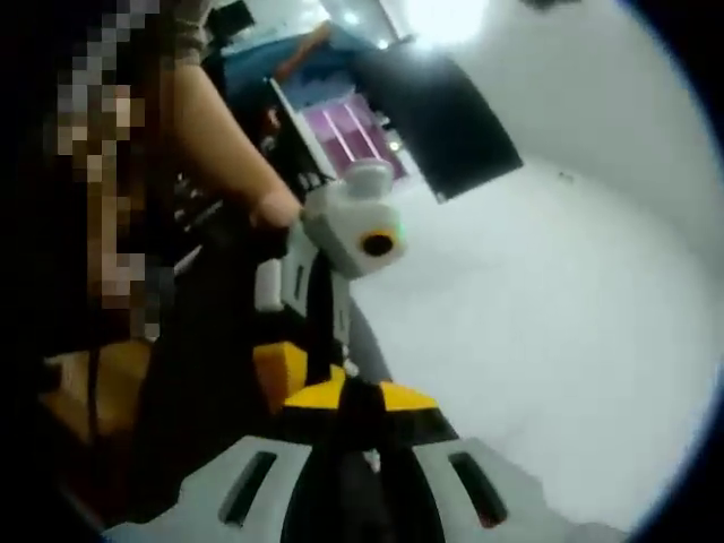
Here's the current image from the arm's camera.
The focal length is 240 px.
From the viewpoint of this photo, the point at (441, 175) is 64 cm away.
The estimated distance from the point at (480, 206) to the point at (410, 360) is 88 cm.
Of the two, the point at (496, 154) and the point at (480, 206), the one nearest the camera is the point at (496, 154).
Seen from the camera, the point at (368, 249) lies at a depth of 18 cm.
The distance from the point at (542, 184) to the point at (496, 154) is 80 cm.
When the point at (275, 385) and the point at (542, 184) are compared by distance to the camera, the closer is the point at (275, 385).
